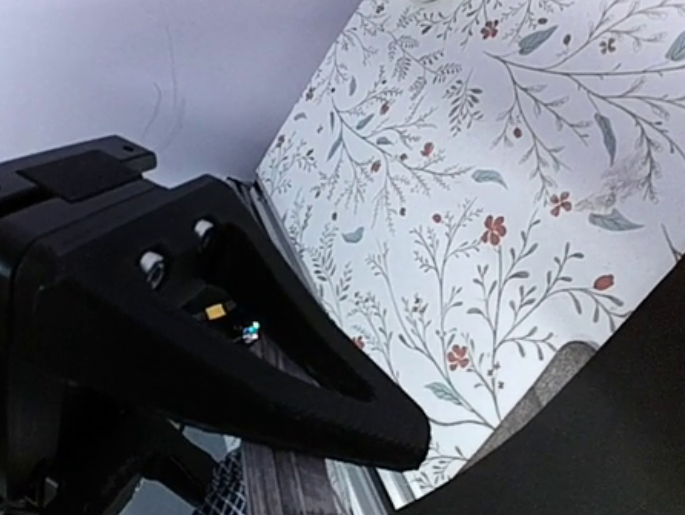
The point at 43,454 — depth?
a. 255 mm b. 162 mm c. 404 mm d. 102 mm
d.
is the point at 26,394 nearer to camera compared to the point at 621,40
a. No b. Yes
b.
Measure how far the point at 440,483 and the point at 662,239 are from each other.
a. 88 mm b. 174 mm
b.
Can you tell how far the point at 440,483 is from the camera?
a. 271 mm b. 149 mm
a.
From where this photo was taken, how far away is the point at 662,239?
a. 75 mm b. 127 mm c. 362 mm d. 215 mm
d.
